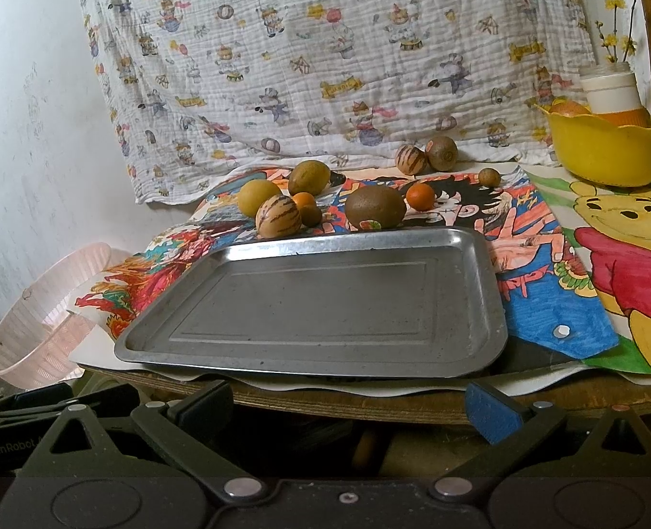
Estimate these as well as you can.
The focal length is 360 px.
- Is there a brown kiwi-like fruit in view? Answer yes or no.
= yes
- At which pixel can you see an empty metal tray, and how far away, in millimeters? Not visible? Then just say "not visible".
= <325, 302>, 290 millimeters
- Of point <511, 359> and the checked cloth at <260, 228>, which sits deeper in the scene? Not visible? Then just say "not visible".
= not visible
- Point <437, 127> vs point <369, 326>: is the first one farther from the camera? Answer yes or no.
= yes
- Point <401, 41> and point <140, 67>: which is further from the camera?
= point <140, 67>
- Locate a striped fruit and estimate the distance from the camera (millimeters). Not visible? Then just say "not visible".
= <278, 216>, 397 millimeters
- Where in the image can you see a patterned cloth? Not visible? Then just say "not visible".
= <335, 62>
